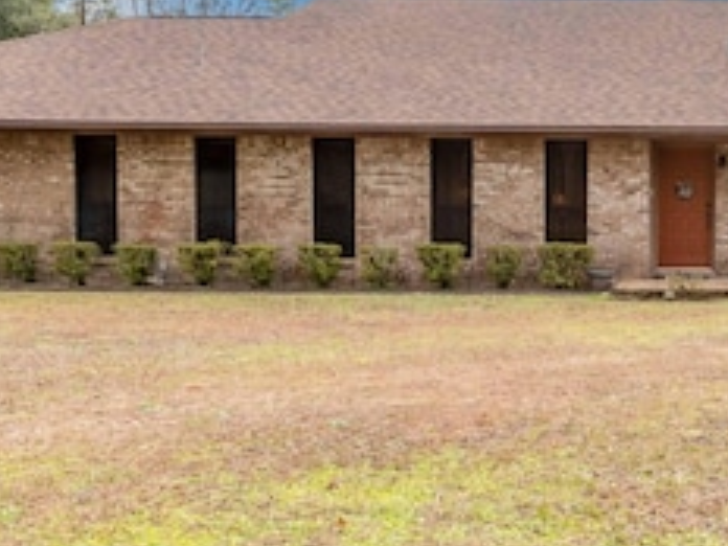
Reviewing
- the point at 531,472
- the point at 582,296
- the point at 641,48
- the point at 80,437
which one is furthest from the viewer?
the point at 641,48

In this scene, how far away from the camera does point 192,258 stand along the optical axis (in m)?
17.0

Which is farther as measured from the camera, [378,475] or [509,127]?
[509,127]

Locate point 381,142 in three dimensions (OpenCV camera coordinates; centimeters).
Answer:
(30, -206, 1685)

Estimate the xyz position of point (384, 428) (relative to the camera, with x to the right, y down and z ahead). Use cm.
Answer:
(17, 101, 735)

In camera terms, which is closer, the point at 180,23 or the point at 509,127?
the point at 509,127

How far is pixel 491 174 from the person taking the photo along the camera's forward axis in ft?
54.6

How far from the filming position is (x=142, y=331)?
1257 centimetres

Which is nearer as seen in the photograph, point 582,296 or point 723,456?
point 723,456

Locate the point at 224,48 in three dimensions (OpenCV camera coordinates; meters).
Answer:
(-2.48, -4.11, 19.75)

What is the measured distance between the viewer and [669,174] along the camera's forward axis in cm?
1689

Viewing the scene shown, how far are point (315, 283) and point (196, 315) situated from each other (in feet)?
11.1

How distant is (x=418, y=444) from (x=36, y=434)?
2.54 meters

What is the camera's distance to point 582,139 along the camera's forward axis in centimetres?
1632

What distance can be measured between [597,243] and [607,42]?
15.0ft

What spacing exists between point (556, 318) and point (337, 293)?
163 inches

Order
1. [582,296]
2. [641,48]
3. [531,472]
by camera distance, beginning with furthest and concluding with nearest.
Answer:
1. [641,48]
2. [582,296]
3. [531,472]

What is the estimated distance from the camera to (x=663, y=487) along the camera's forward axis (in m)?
5.71

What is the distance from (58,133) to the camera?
695 inches

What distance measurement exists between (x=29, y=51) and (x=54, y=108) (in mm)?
3191

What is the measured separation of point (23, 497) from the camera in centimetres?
609

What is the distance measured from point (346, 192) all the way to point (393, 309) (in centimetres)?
341

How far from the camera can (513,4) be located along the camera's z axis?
20691mm
